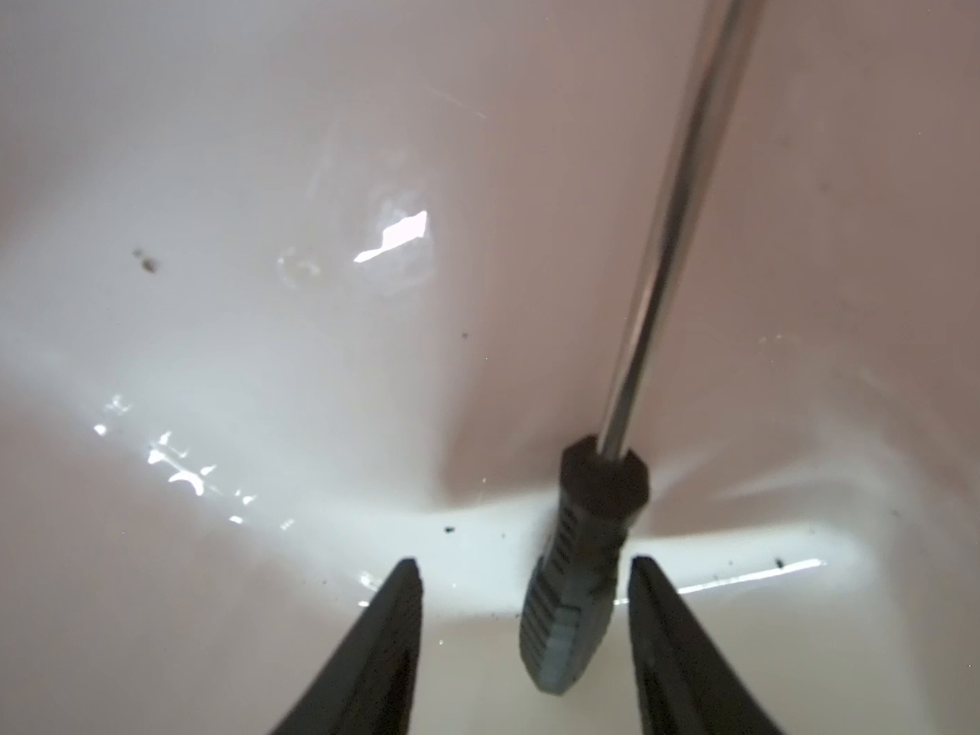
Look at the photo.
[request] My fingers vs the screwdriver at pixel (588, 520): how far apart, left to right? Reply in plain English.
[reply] Just about 0.9 cm to the right.
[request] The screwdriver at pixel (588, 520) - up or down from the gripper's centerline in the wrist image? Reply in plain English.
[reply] I'd say up.
